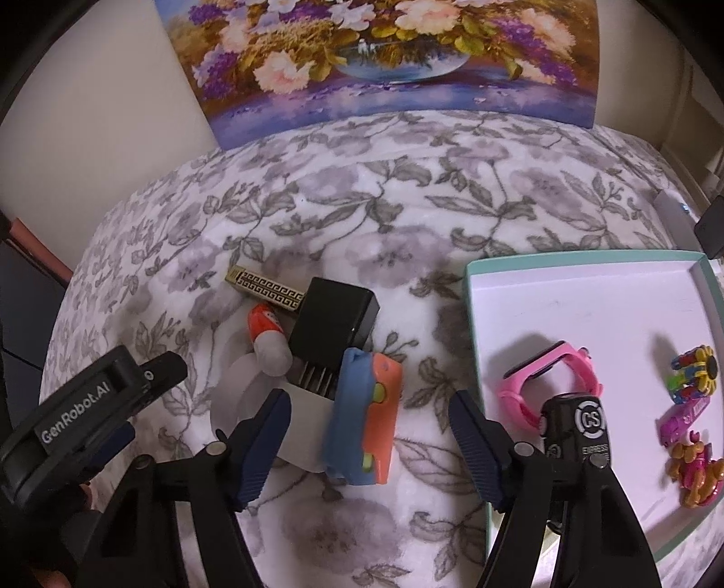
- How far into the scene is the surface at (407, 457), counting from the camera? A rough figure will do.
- It's roughly 15 cm from the lens.
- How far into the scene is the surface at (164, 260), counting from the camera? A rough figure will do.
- It's roughly 27 cm from the lens.
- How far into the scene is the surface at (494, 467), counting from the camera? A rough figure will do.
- It's roughly 6 cm from the lens.
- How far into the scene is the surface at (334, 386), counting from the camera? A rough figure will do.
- It's roughly 16 cm from the lens.
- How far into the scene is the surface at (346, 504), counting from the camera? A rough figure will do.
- It's roughly 14 cm from the lens.
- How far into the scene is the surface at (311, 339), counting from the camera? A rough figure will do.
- It's roughly 16 cm from the lens.
